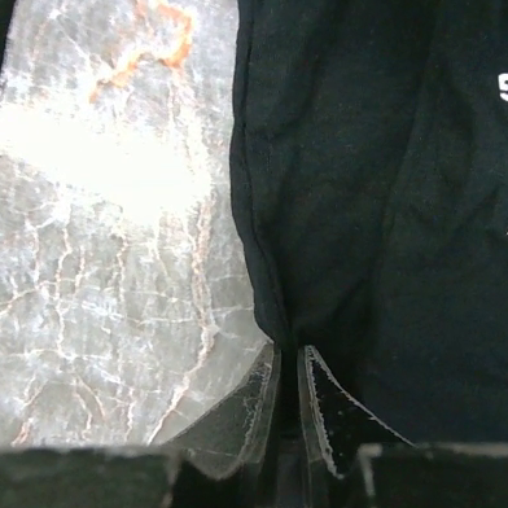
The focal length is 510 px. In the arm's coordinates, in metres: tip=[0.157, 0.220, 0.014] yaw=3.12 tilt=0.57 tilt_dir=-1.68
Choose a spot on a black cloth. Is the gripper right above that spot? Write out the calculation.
Black cloth: pixel (472, 157)
Going straight down, the gripper lands at: (289, 359)
Gap right in the image ≈ 0.047 m
Gap up in the image ≈ 0.057 m
Image right, in the arm's axes = (cos(yaw), sin(yaw)) = (cos(3.12), sin(3.12)) = (-1.000, 0.022)
Image up, in the arm's axes = (-sin(yaw), cos(yaw)) = (-0.022, -1.000)
Move = gap right · image right + gap up · image up = 0.047 · (-1.000, 0.022) + 0.057 · (-0.022, -1.000) = (-0.048, -0.056) m
Target = tip + move = (0.157, 0.220) + (-0.048, -0.056) = (0.109, 0.164) m
Length of the move = √((-0.048)² + (-0.056)²) = 0.074 m
Lined up (within 0.02 m)? 0.074 ≥ 0.02, so no
